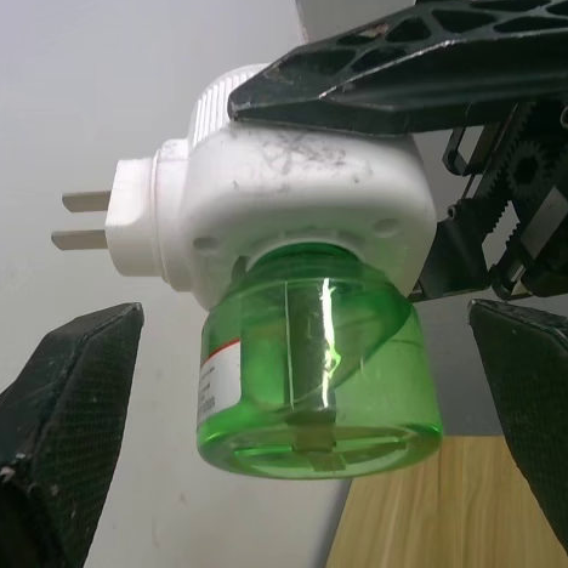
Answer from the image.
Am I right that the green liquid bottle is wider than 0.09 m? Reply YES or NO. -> NO
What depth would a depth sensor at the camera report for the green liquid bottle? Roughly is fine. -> About 0.08 m
